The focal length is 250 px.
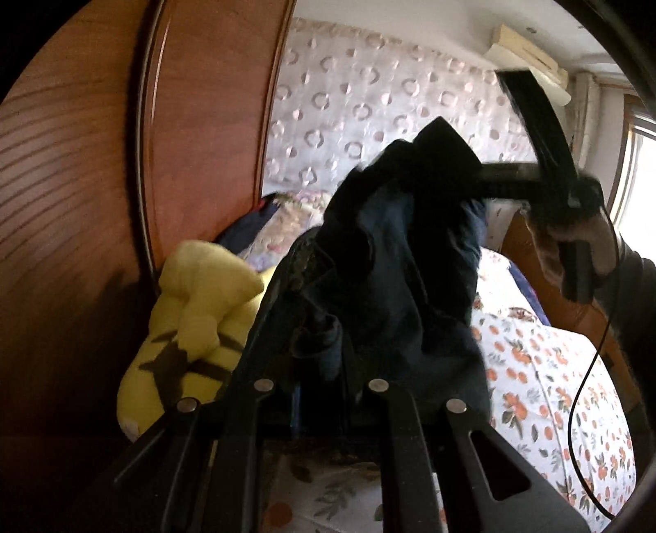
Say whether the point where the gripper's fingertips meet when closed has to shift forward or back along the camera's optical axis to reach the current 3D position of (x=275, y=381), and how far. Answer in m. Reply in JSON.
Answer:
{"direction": "back", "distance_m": 0.050}

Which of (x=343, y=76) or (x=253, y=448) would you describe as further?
(x=343, y=76)

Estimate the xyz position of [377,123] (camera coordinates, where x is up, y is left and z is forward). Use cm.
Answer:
(108.5, -38.8, 152.3)

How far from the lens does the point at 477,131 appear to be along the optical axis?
139.2cm

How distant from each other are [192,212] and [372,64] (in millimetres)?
1619

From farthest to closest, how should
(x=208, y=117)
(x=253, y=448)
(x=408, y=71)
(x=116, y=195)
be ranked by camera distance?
(x=408, y=71) > (x=208, y=117) > (x=116, y=195) > (x=253, y=448)

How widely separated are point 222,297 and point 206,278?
1.33 inches

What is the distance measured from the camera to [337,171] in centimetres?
175.7

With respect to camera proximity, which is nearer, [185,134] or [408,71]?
[185,134]

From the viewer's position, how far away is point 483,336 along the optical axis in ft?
0.88

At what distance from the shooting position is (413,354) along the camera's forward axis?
0.436 ft

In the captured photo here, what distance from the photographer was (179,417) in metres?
0.06

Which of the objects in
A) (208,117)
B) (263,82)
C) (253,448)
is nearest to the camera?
(253,448)

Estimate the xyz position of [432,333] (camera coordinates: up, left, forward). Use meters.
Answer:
(-0.036, -0.071, 0.151)

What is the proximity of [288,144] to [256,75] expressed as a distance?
1069mm

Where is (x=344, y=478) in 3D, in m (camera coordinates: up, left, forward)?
(-0.126, -0.014, 0.124)

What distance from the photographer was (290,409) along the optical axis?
0.237 feet

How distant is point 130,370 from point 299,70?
1960 millimetres

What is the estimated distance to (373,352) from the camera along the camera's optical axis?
132 millimetres

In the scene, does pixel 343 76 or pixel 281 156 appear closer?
pixel 343 76

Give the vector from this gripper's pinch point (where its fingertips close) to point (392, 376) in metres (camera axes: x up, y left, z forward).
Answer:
(-0.017, -0.037, -0.007)

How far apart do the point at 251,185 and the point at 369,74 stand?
125.3 centimetres

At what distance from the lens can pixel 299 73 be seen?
1.38 metres

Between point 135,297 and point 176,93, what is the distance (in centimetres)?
46.5

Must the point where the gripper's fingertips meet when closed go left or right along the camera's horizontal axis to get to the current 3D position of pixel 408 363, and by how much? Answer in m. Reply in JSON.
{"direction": "right", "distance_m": 0.047}

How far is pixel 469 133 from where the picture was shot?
1.42 m

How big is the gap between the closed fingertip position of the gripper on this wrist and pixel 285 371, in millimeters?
45
